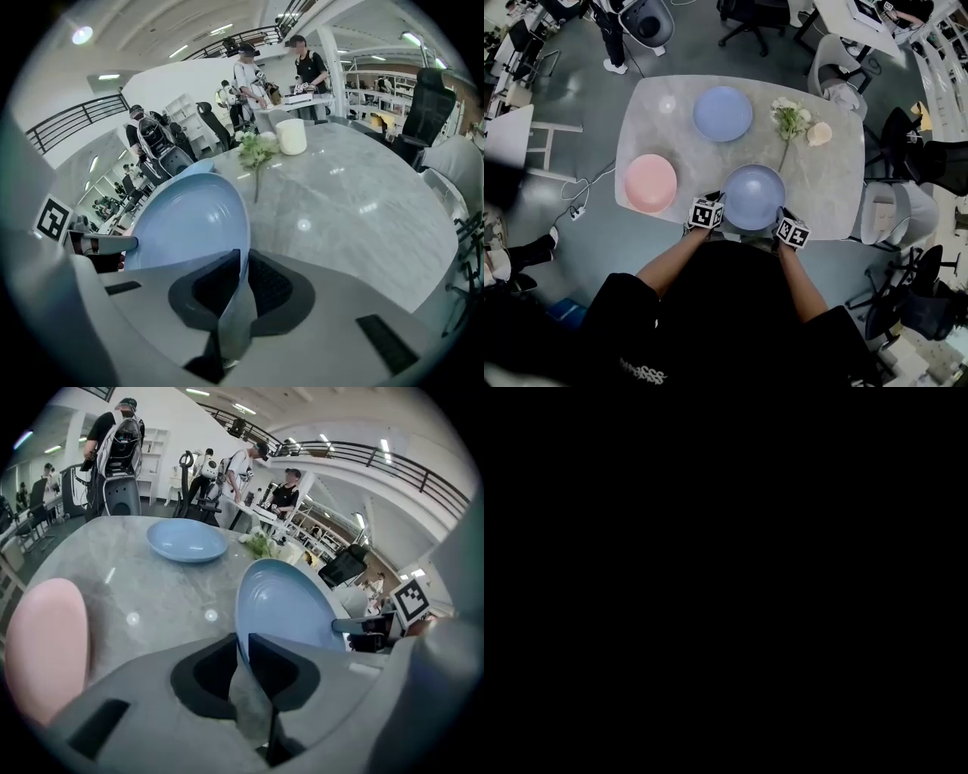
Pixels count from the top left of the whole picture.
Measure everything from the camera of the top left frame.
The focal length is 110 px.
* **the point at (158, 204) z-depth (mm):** 194
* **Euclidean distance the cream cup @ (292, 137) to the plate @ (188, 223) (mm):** 329
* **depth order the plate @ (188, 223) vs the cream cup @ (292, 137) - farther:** cream cup
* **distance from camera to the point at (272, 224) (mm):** 206
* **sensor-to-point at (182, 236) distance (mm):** 170
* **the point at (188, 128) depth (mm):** 3027
